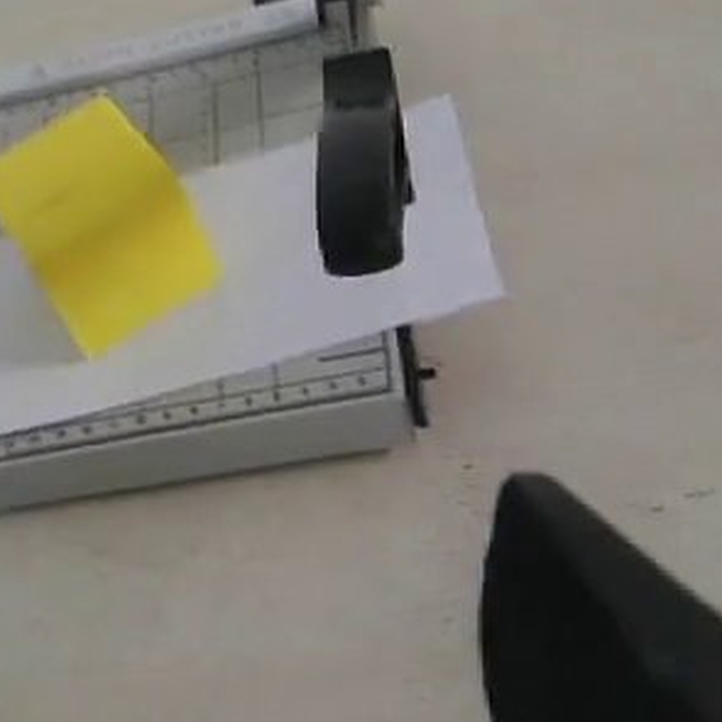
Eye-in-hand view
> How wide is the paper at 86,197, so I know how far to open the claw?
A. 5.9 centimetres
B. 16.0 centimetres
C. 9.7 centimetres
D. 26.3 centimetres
A
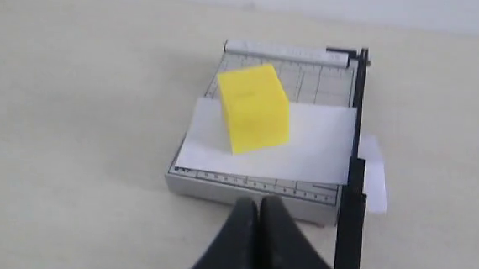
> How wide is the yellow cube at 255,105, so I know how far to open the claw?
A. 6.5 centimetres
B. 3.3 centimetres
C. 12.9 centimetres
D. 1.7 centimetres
A
